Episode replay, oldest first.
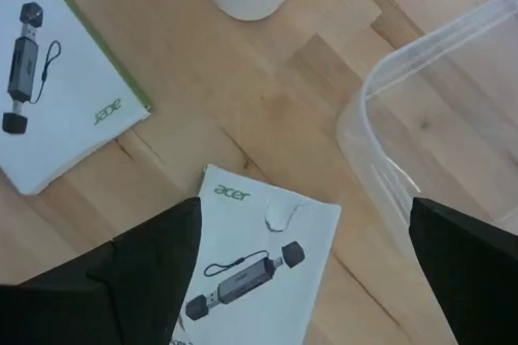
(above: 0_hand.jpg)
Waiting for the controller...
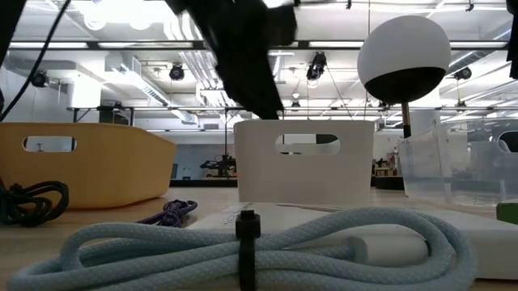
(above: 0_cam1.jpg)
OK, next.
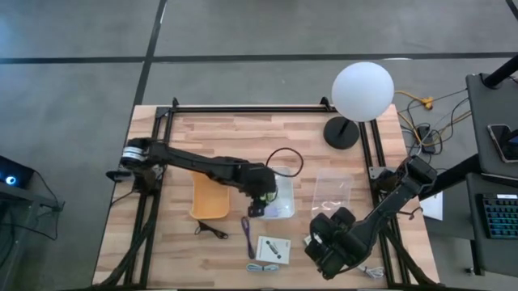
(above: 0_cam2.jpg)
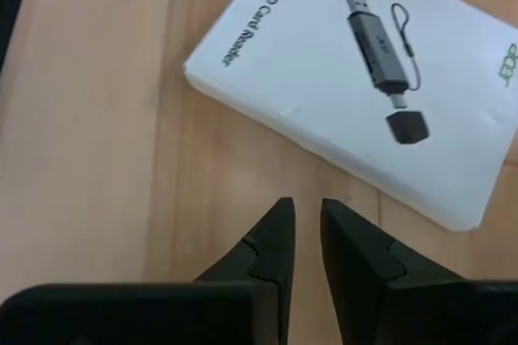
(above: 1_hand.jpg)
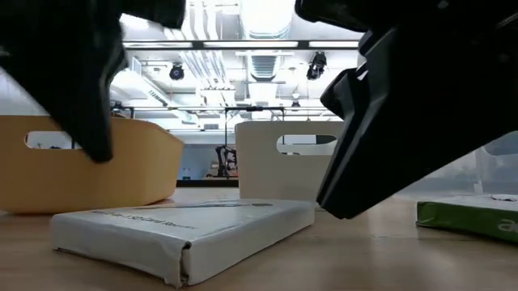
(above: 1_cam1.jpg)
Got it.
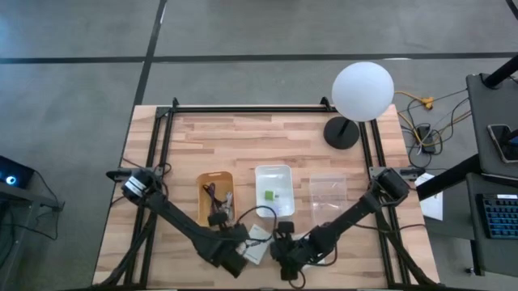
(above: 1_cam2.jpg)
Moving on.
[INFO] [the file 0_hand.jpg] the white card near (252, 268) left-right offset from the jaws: Left by 0.03 m.
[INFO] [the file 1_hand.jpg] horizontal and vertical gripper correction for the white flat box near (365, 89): Right by 0.02 m; up by 0.04 m.
